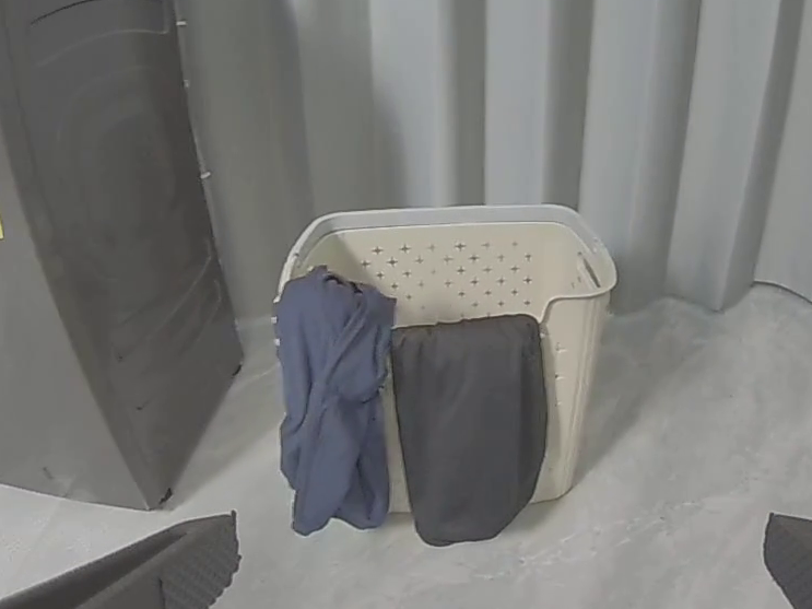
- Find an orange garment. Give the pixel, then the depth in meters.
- I can't see the orange garment here.
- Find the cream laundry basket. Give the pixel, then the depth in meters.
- [530, 276], 0.850 m
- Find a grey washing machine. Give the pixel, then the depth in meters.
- [69, 276], 0.551 m
